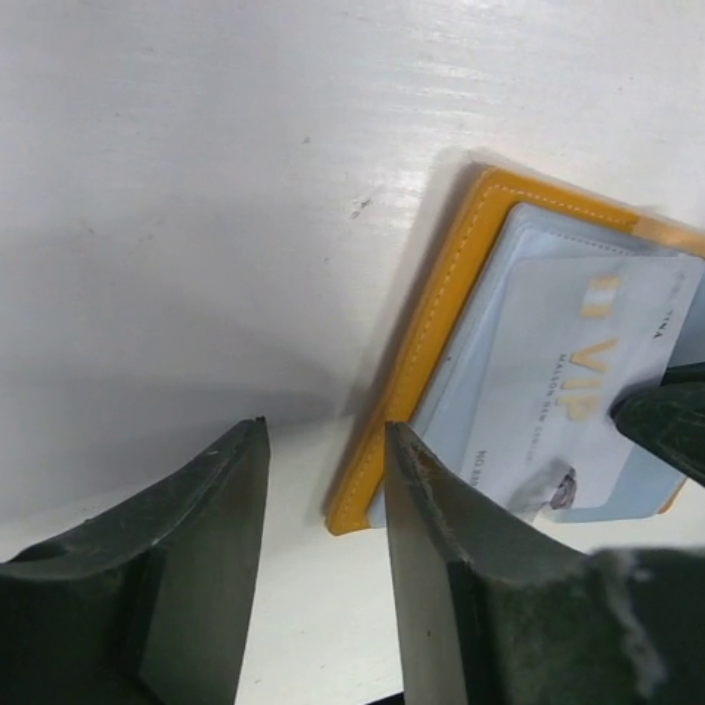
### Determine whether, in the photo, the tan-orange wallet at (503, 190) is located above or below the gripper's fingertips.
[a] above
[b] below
[a] above

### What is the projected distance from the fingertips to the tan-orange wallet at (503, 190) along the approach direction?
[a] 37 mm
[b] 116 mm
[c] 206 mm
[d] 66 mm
[a] 37 mm

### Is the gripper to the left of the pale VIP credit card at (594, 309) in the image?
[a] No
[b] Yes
[b] Yes

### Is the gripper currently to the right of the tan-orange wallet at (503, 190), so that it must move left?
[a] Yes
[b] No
[b] No

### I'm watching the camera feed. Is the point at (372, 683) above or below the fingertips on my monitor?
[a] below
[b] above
[a] below

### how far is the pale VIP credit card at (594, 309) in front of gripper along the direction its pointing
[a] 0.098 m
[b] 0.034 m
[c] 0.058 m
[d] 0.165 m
[b] 0.034 m

